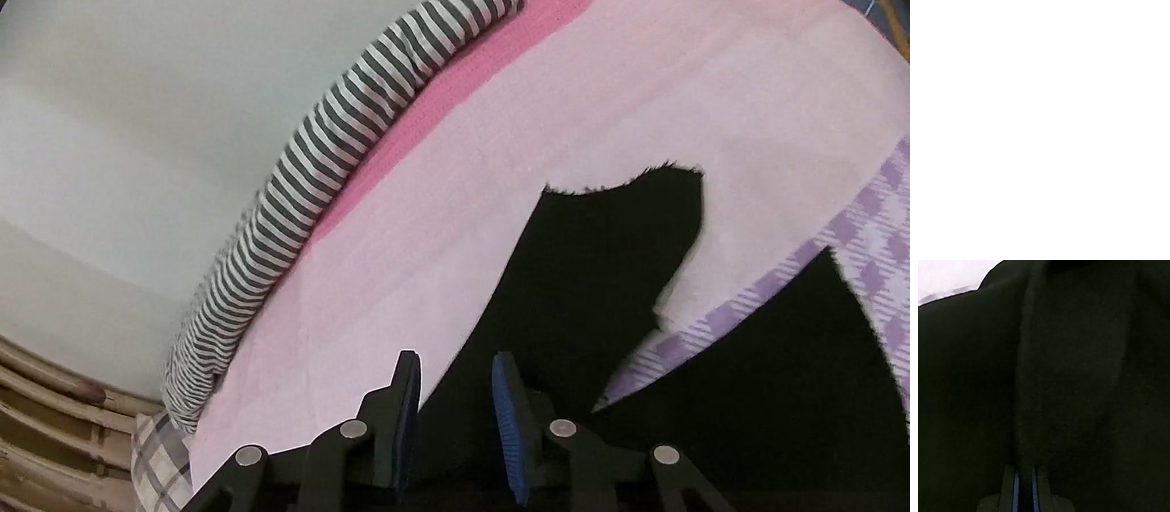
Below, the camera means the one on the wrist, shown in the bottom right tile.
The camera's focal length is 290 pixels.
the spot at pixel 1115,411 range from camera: 160mm
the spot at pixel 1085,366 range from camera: 163mm
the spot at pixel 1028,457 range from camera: 131mm
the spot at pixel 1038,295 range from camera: 173mm
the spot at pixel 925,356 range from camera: 144mm
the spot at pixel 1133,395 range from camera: 170mm
